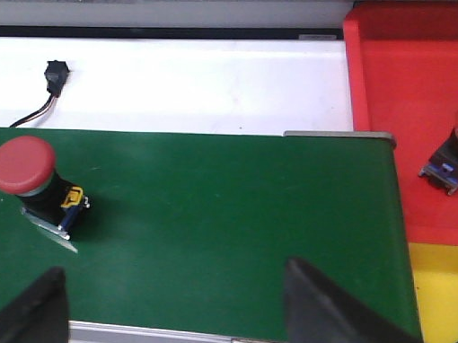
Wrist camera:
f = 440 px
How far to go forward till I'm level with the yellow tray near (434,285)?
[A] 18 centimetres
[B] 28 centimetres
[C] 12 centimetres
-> A
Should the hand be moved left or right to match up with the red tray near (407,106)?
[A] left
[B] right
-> B
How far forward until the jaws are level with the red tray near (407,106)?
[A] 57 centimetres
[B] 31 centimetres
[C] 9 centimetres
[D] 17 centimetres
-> B
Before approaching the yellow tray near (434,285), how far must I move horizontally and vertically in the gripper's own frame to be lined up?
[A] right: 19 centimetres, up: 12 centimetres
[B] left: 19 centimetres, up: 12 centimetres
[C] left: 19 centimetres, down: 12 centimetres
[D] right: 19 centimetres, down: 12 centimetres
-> D
